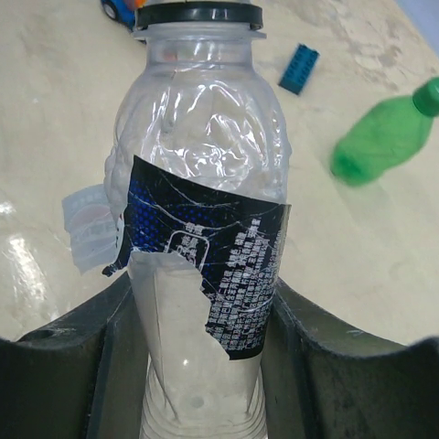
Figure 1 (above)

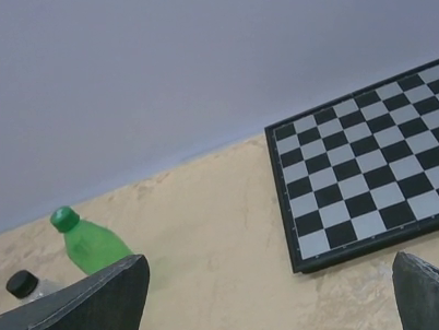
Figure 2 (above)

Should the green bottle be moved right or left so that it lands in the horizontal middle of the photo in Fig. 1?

left

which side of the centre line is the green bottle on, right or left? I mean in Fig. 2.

left

